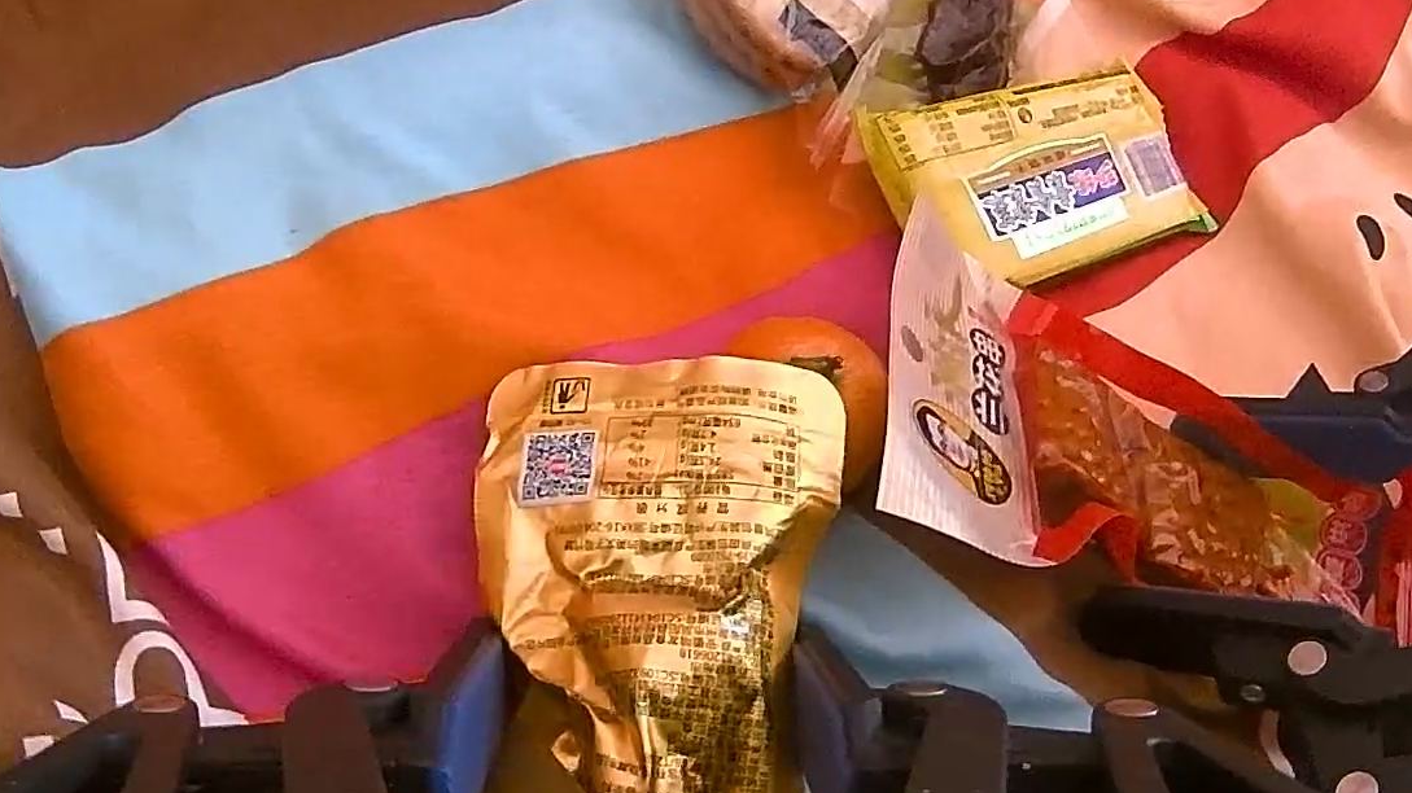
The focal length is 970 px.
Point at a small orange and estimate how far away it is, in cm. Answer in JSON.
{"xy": [813, 345], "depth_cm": 17.4}
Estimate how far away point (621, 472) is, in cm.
15.1
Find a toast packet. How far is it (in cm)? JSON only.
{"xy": [654, 508], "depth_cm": 14.7}
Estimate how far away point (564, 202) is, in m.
0.192
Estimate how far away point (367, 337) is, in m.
0.170
